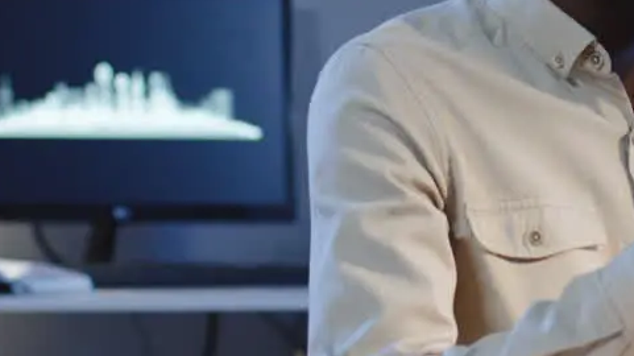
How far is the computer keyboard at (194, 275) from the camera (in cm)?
280.7
